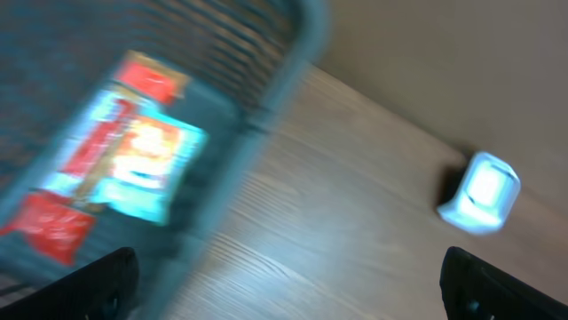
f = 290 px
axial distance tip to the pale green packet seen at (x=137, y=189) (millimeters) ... 195
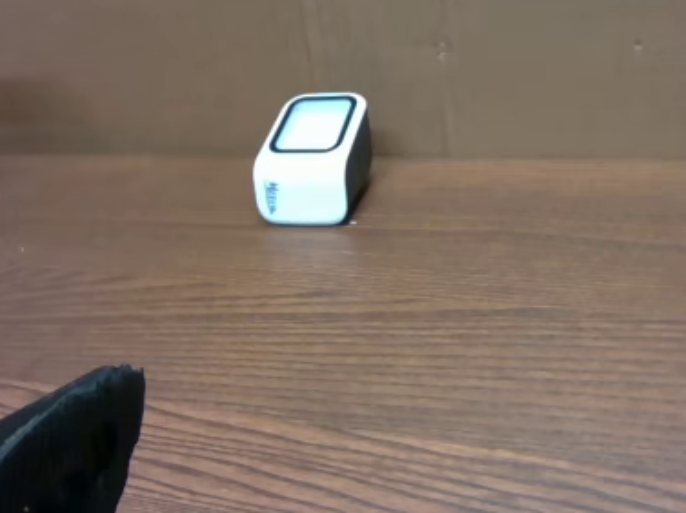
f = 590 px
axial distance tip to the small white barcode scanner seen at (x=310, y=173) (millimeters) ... 400
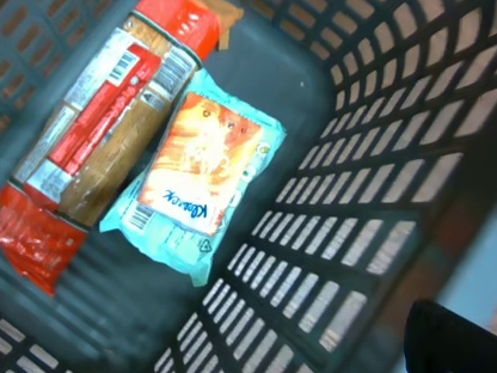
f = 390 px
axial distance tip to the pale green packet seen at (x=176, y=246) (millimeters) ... 132
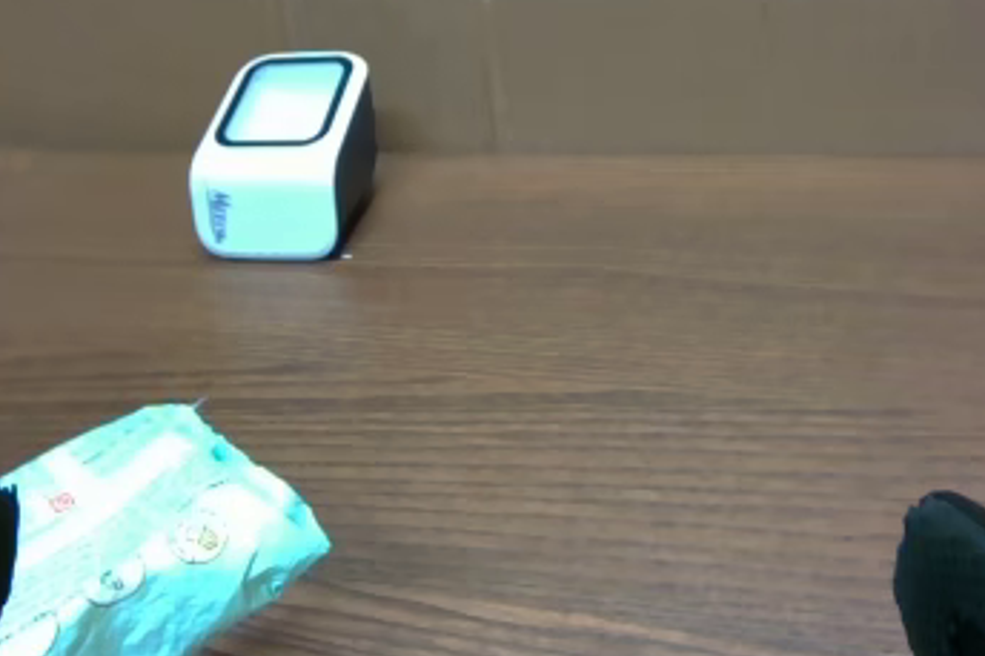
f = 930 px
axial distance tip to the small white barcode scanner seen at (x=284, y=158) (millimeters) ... 411
